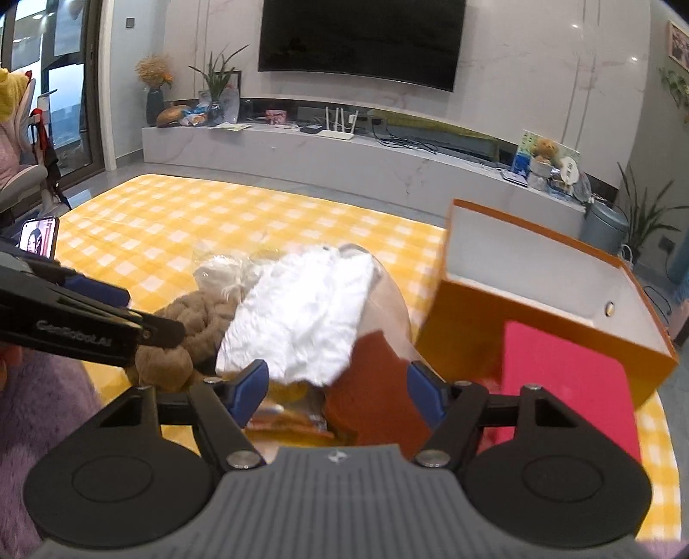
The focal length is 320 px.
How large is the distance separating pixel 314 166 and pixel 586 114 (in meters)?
1.643

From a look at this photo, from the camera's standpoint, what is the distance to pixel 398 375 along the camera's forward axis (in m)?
0.230

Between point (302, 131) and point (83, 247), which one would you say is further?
point (302, 131)

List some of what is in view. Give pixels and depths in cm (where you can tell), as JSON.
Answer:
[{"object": "red-lidded clear container", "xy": [564, 387]}, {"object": "open orange box", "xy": [538, 275], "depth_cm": 39.1}, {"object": "brown plush", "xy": [193, 318], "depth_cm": 25.4}, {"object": "crinkled white cloth", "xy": [301, 318], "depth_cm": 22.6}, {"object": "lit phone", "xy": [38, 237]}]

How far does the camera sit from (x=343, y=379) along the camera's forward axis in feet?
0.735

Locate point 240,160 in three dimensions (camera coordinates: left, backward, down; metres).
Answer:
(0.624, -1.878, -0.825)

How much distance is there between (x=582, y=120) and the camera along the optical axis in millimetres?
1222

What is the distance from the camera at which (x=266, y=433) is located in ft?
0.737

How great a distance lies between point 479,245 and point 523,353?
262 millimetres

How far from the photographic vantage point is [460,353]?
0.858 feet

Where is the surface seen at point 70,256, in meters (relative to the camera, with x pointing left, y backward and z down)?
(0.439, -0.392, -0.056)

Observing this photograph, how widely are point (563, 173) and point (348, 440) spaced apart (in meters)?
1.845

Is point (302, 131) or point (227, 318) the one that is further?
point (302, 131)

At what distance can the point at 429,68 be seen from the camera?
1.345 metres

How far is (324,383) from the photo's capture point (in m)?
0.201

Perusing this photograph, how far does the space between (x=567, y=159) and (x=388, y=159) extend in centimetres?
104.1

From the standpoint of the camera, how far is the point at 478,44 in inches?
48.49

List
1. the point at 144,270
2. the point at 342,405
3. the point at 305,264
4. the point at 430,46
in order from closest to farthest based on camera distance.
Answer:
the point at 342,405, the point at 305,264, the point at 144,270, the point at 430,46
